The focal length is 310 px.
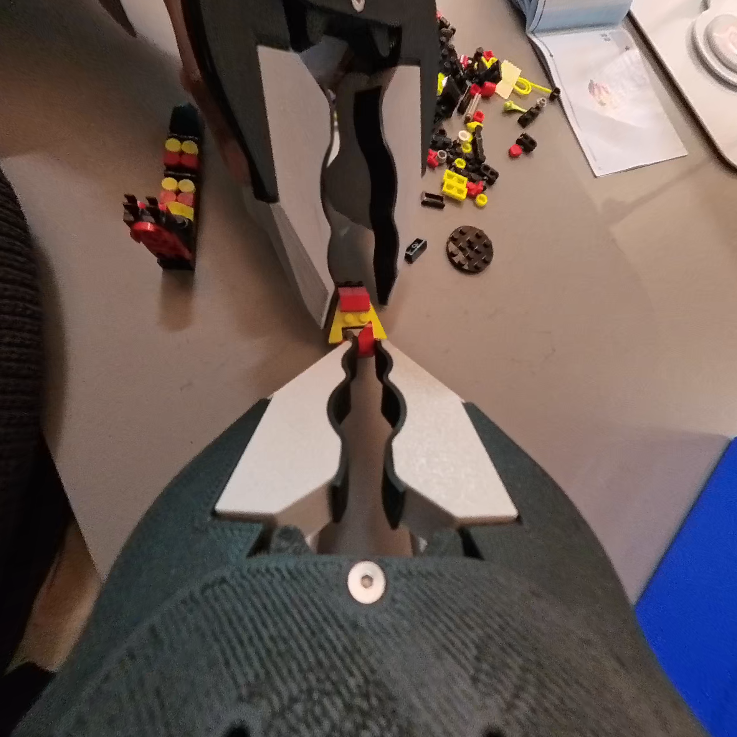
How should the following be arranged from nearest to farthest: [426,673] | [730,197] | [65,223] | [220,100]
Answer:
[426,673] → [220,100] → [65,223] → [730,197]

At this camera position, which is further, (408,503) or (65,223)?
(65,223)

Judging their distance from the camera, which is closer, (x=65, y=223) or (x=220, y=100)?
(x=220, y=100)

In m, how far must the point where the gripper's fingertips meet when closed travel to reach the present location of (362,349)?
0.007

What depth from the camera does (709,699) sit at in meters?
0.130

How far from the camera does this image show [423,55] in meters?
0.125

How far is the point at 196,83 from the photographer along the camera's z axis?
0.112 m

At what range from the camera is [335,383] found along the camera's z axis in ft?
0.333

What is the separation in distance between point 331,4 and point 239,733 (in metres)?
0.164

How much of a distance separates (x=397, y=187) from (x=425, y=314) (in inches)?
2.87

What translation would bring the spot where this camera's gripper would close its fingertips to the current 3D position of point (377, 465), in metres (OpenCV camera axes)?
(0.005, 0.067, 0.015)

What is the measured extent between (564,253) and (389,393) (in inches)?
7.68

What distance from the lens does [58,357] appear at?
0.148 metres

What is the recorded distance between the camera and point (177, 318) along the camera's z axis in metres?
0.162

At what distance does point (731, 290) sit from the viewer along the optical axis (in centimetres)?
24.2

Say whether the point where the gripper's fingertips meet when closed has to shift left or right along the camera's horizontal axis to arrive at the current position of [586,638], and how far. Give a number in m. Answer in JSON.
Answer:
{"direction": "right", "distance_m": 0.031}

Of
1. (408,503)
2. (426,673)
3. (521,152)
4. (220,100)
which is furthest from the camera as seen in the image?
(521,152)

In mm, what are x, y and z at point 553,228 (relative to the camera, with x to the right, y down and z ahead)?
(132, -100, 221)

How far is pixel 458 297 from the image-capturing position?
0.645 ft

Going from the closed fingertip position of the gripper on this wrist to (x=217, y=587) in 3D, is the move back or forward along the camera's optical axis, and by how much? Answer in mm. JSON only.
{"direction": "back", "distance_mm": 104}

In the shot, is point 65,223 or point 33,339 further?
point 65,223

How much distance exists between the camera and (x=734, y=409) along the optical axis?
221mm

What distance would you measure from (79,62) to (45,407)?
7.69 inches

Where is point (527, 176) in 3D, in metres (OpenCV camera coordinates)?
(0.115, -0.139, 0.224)

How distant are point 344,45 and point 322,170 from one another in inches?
1.99

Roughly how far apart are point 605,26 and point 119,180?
40.7 cm

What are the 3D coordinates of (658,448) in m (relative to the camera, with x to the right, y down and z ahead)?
(0.191, 0.053, 0.204)
